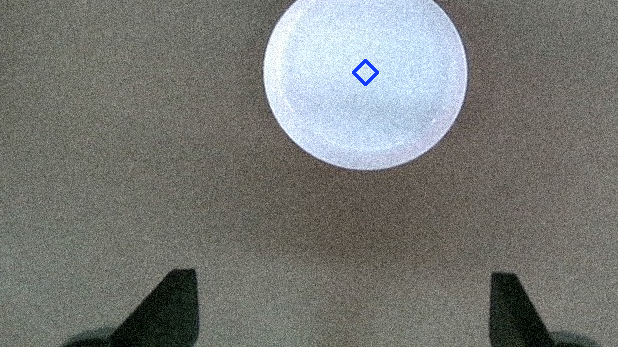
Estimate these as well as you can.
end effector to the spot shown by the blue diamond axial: 31.4cm
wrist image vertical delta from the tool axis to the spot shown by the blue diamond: up: 5.2cm
